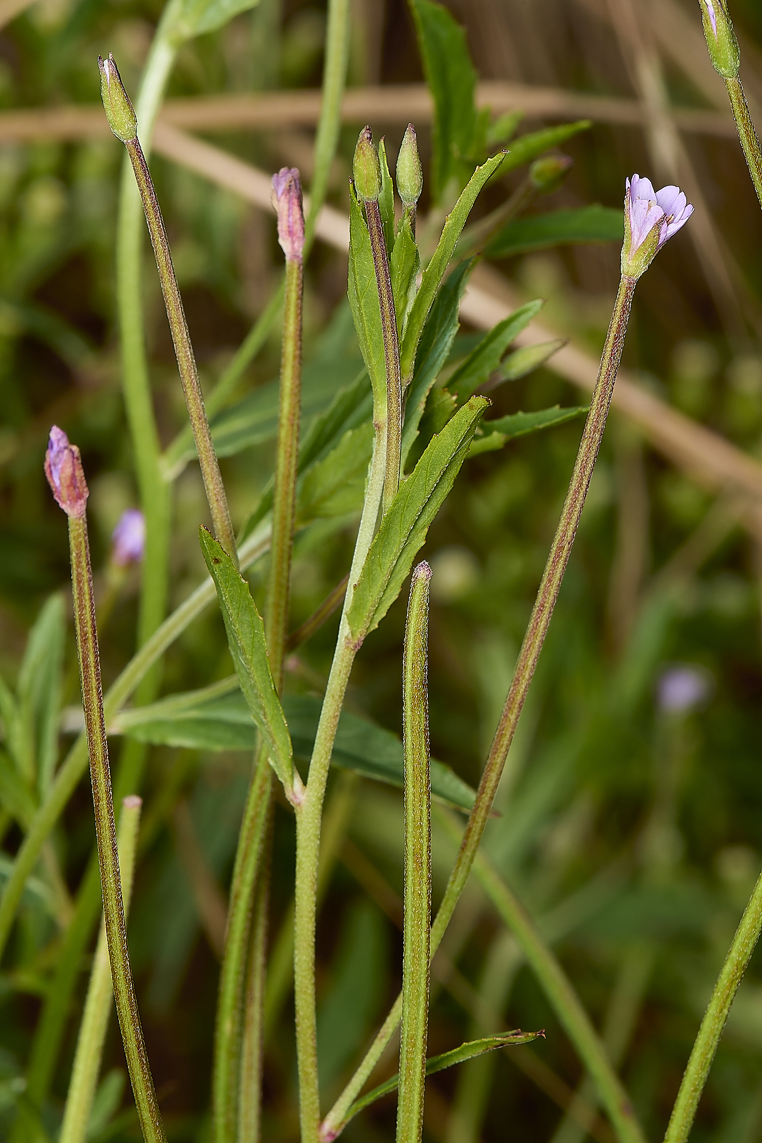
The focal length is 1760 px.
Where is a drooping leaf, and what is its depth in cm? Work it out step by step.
Location: (239, 730)
Edge pixels: (122, 713), (469, 785)
Size in pixels = √((469 - 122)² + (785 - 713)²) = 354 px
Actual size ≈ 3.7 cm
Depth = focal length × actual size / size in pixels = 1760 × 3.7 / 354 = 18.4 cm
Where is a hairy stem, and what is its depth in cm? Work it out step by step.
Location: (183, 352)
Edge pixels: (135, 139), (234, 558)
Size in pixels = √((234 - 135)² + (558 - 139)²) = 431 px
Actual size ≈ 3.9 cm
Depth = focal length × actual size / size in pixels = 1760 × 3.9 / 431 = 15.9 cm
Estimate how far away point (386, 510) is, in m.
0.154
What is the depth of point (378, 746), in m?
0.185
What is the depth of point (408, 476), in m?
0.155
